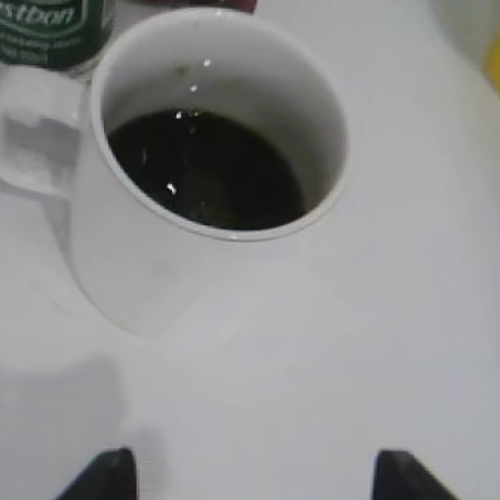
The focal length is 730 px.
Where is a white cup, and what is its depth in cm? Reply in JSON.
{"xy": [156, 269], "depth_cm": 23.0}
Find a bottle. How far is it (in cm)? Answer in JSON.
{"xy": [45, 21], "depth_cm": 26.0}
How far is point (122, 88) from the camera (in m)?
0.239
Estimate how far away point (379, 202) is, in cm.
32.8
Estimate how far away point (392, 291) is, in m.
0.313
